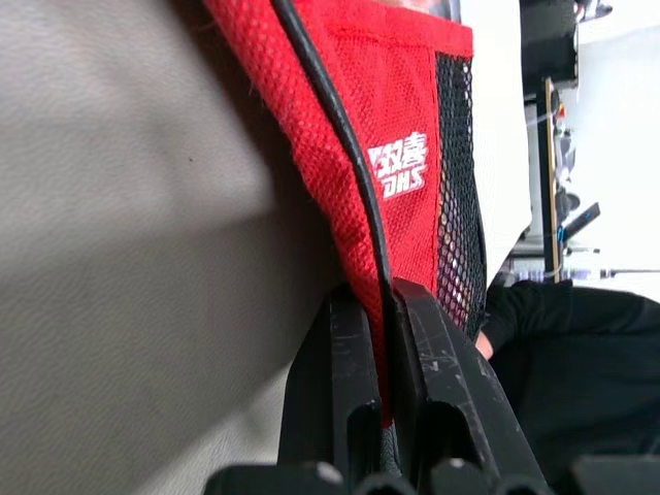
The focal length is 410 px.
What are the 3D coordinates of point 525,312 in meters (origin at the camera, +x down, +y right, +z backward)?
(0.140, 0.424, -0.875)

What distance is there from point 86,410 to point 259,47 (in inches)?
2.55

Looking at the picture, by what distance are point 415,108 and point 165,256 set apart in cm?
8.3

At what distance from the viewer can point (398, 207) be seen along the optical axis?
0.11 m

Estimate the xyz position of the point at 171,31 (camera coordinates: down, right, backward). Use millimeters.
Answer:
(-39, -28, -72)

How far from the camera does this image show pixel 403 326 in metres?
0.07

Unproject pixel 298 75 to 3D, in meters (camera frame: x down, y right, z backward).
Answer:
(-0.028, -0.005, -0.065)

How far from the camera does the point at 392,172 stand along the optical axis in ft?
0.37

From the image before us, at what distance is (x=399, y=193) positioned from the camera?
0.384ft

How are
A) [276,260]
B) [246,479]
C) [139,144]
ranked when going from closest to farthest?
1. [246,479]
2. [139,144]
3. [276,260]

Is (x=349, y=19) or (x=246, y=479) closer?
(x=246, y=479)

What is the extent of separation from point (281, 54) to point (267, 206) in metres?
0.04

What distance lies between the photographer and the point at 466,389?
0.202 feet

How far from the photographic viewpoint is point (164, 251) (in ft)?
0.24

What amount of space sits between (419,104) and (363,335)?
0.261 feet

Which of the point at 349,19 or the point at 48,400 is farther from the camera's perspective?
the point at 349,19

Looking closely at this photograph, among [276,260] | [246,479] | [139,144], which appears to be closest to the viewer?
[246,479]

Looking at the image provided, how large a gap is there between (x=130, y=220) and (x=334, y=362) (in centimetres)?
4.2

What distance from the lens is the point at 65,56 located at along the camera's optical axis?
0.06 metres

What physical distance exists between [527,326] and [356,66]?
905 millimetres

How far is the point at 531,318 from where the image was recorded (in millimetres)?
871

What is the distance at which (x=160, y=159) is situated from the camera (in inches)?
2.84
